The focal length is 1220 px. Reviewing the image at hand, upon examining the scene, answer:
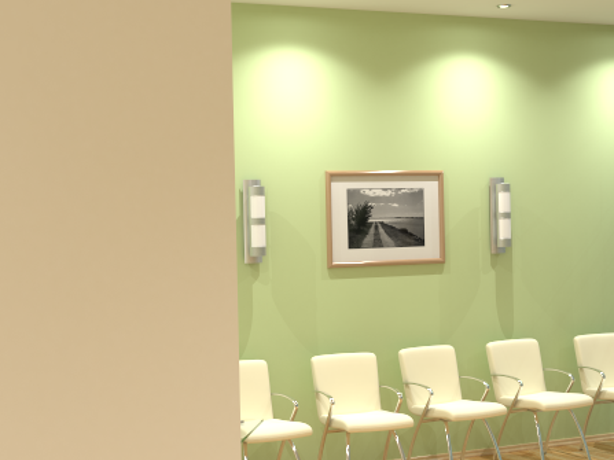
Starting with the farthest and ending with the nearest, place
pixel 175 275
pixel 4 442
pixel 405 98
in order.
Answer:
pixel 405 98
pixel 175 275
pixel 4 442

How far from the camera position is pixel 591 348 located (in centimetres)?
957

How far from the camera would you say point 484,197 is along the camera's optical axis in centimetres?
938

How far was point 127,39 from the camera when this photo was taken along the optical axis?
3785 mm

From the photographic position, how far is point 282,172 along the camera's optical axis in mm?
8591

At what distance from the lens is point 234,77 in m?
8.42

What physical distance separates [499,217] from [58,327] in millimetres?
6039

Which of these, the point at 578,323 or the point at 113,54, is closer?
the point at 113,54

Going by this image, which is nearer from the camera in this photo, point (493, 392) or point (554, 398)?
point (554, 398)

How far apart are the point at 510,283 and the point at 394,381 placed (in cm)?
125

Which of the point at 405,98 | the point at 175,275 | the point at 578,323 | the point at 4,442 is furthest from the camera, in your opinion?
the point at 578,323

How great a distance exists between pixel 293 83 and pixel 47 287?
16.9 feet

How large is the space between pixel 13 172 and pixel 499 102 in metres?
6.33

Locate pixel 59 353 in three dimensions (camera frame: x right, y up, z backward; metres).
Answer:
(-0.75, -0.38, -3.69)

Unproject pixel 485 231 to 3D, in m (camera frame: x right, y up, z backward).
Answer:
(1.36, -0.01, -9.38)

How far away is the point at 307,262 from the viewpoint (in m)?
8.68

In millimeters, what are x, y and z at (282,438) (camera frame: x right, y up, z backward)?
(-159, -1330, -7768)

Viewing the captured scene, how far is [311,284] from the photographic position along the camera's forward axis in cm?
869

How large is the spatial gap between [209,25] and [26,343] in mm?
1166

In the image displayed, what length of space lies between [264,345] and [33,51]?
509cm

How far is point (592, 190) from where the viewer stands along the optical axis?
9.86 metres

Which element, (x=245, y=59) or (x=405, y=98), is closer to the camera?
(x=245, y=59)

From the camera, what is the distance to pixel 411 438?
9.08 meters
